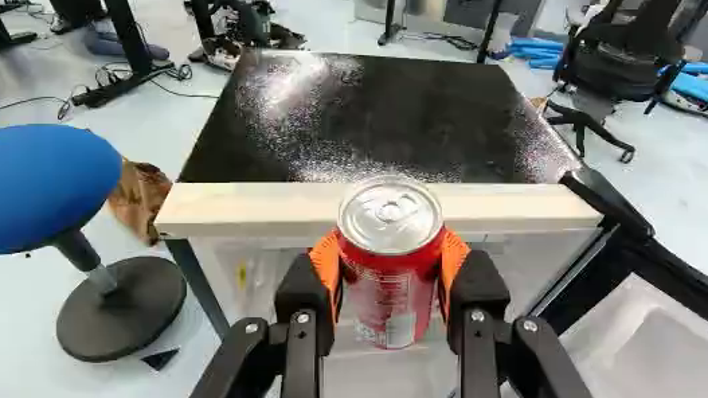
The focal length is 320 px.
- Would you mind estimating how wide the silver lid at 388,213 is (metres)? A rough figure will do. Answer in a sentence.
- The breadth of the silver lid at 388,213 is about 0.05 metres.
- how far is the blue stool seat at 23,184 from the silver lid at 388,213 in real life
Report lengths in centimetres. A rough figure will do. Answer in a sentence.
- Between the silver lid at 388,213 and the blue stool seat at 23,184, the distance is 72 centimetres.
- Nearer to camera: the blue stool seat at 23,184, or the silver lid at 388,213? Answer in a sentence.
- The nearer to the camera, of the blue stool seat at 23,184 and the silver lid at 388,213, is the silver lid.
